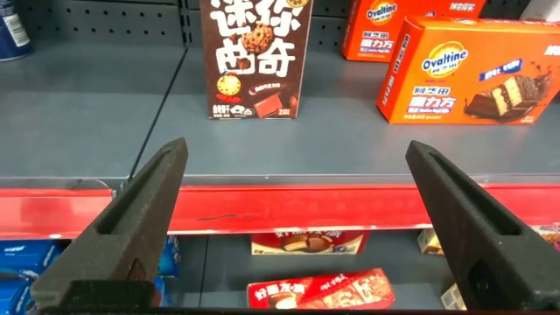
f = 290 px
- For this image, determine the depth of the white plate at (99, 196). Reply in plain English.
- This image doesn't seem to have a white plate in it.
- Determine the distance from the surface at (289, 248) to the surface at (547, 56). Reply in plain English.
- My estimate is 0.539 metres.
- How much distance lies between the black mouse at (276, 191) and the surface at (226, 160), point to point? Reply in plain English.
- I can't find the black mouse in this picture.
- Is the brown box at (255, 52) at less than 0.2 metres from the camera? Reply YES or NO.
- NO
